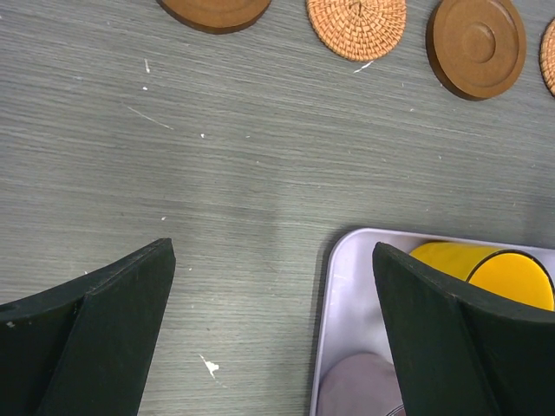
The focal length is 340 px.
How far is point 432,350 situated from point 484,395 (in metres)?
0.021

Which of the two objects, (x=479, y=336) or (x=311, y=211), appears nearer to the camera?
(x=479, y=336)

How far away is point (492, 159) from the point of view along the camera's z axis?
0.342 m

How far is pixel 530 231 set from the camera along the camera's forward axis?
14.00 inches

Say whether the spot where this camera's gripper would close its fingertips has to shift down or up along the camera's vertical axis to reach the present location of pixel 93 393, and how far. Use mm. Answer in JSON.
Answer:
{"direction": "down", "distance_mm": 29}

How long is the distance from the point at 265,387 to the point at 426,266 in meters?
0.228

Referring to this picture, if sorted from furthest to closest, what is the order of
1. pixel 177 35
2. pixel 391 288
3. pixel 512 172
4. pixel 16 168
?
1. pixel 512 172
2. pixel 177 35
3. pixel 16 168
4. pixel 391 288

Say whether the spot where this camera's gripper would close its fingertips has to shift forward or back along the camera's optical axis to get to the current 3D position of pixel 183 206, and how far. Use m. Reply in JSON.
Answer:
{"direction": "forward", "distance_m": 0.119}

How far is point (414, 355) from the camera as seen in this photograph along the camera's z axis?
0.345 ft

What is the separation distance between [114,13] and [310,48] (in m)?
0.156

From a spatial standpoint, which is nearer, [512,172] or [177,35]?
[177,35]

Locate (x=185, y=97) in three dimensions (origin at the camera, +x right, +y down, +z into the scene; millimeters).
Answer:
(-73, -89, 268)

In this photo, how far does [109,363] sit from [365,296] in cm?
24.9

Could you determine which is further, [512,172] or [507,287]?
[512,172]

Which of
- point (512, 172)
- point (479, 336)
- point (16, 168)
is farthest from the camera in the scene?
point (512, 172)

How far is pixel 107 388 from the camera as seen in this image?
0.092 metres

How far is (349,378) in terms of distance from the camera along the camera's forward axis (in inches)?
10.53

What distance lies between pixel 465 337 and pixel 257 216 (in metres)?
0.216

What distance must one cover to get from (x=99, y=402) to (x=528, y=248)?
388 mm

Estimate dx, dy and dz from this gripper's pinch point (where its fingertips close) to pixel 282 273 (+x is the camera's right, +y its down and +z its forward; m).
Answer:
(0.006, 0.037, 0.140)

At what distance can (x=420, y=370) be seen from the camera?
10.0cm

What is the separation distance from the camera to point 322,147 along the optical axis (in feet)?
0.973

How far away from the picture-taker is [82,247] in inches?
9.87

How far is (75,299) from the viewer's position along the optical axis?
0.081 metres

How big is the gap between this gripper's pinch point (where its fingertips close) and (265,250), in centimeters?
13.7

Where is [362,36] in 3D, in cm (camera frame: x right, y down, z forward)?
(7.5, -15.3, 29.9)

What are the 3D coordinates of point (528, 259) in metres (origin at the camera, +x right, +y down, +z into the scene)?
(0.182, 0.036, 0.244)
